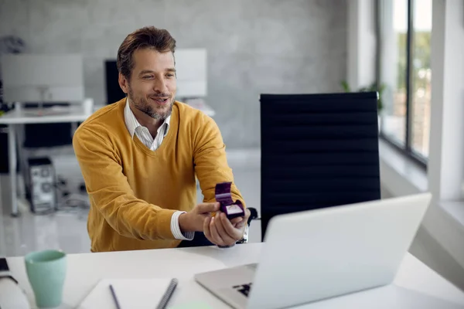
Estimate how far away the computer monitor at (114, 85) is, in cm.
500.8
